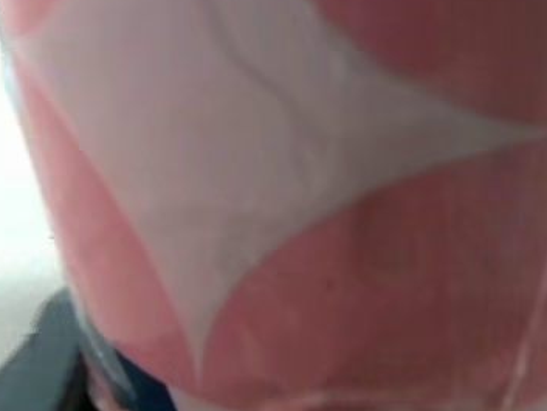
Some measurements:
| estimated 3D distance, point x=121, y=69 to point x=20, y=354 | 3.6 centimetres. |
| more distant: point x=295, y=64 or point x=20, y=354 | Point x=20, y=354. |
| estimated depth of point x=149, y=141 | 5.4 centimetres. |
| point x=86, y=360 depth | 6.6 centimetres. |
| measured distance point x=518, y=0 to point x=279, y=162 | 2.2 centimetres. |
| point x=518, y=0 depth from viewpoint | 4.6 centimetres. |
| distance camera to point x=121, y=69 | 5.3 centimetres. |
